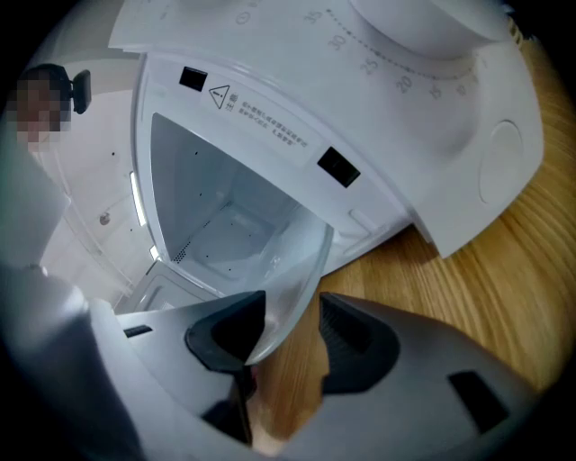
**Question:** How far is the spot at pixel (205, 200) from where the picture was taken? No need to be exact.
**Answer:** 11 inches.

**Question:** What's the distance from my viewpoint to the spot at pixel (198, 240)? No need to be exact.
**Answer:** 11 inches.

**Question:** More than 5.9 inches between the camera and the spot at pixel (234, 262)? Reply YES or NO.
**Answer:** YES.

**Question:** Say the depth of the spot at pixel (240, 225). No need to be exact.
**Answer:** 15 inches.

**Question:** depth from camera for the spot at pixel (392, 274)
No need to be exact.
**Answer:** 3 inches.

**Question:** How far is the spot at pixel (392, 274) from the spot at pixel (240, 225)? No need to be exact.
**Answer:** 15 inches.

